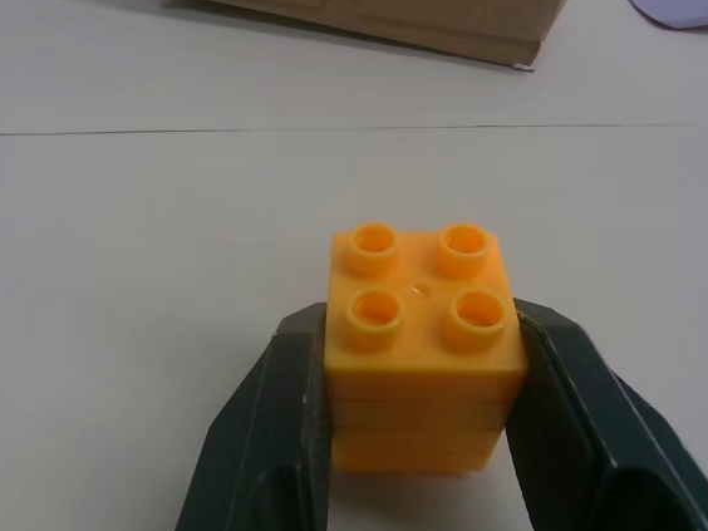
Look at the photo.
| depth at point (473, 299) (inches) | 3.1 |
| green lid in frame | N |
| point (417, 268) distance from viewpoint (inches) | 3.4 |
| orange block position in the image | (421, 354) |
